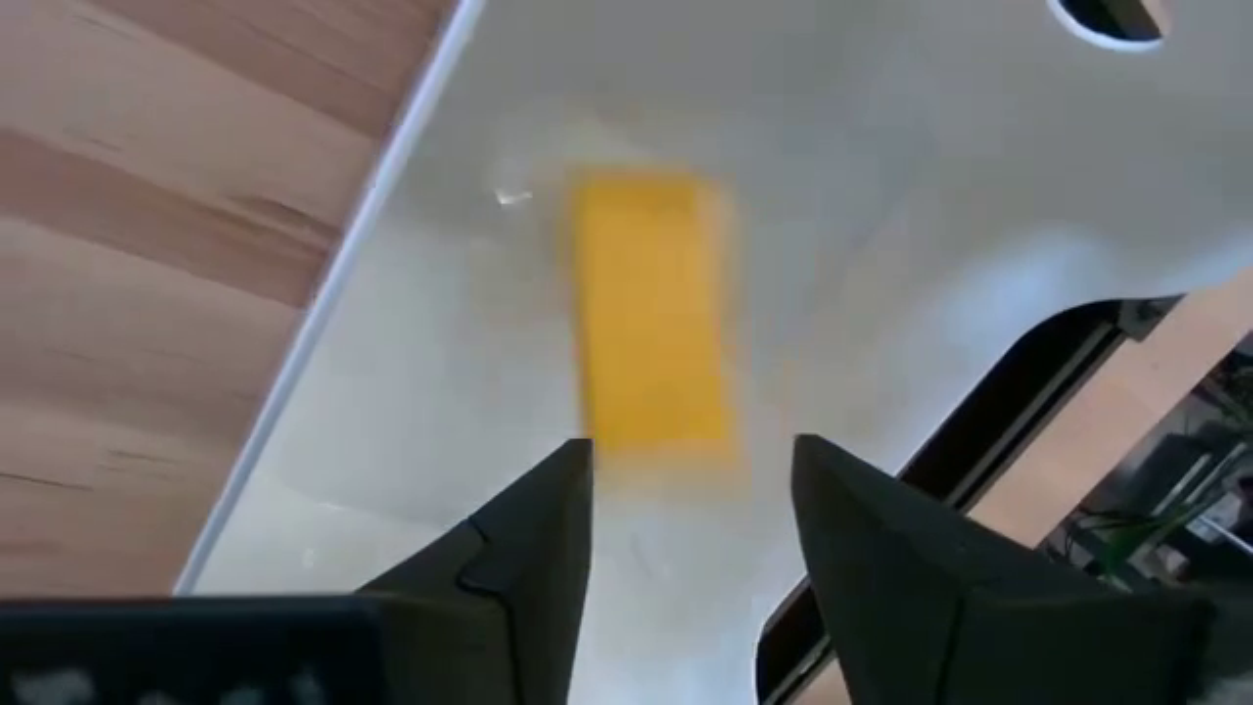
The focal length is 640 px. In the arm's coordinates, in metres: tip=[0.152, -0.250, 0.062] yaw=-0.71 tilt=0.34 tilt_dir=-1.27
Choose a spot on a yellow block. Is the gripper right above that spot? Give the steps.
Yellow block: at (652, 337)
Spot straight below the gripper: (614, 319)
Gap right in the picture: about 0.010 m
Gap up in the picture: about -0.005 m
Picture right, in the arm's axes = (cos(yaw), sin(yaw)) = (cos(-0.71), sin(-0.71)) = (0.758, -0.652)
Picture up, in the arm's axes = (-sin(yaw), cos(yaw)) = (0.652, 0.758)
Move = gap right * picture right + gap up * picture up = 0.010 * (0.758, -0.652) + (-0.005) * (0.652, 0.758) = (0.004, -0.010) m
Goal = tip + move = (0.152, -0.250) + (0.004, -0.010) = (0.156, -0.260) m
Distance to move = sqrt(0.004^2 + (-0.010)^2) = 0.011 m
Lined up (within 0.02 m)? 0.011 < 0.02, so yes
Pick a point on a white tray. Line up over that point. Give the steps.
White tray: at (940, 255)
Spot straight below the gripper: (614, 319)
Gap right in the picture: about 0.093 m
Gap up in the picture: about 0.006 m
Picture right, in the arm's axes = (cos(yaw), sin(yaw)) = (cos(-0.71), sin(-0.71)) = (0.758, -0.652)
Picture up, in the arm's axes = (-sin(yaw), cos(yaw)) = (0.652, 0.758)
Move = gap right * picture right + gap up * picture up = 0.093 * (0.758, -0.652) + 0.006 * (0.652, 0.758) = (0.074, -0.056) m
Goal = tip + move = (0.152, -0.250) + (0.074, -0.056) = (0.226, -0.306) m
Distance to move = sqrt(0.074^2 + (-0.056)^2) = 0.093 m
Lined up already (within 0.02 m)? 0.093 >= 0.02, so no
